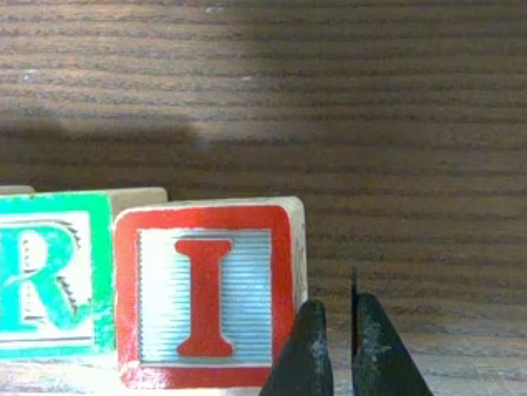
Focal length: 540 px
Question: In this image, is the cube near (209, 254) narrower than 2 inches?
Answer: yes

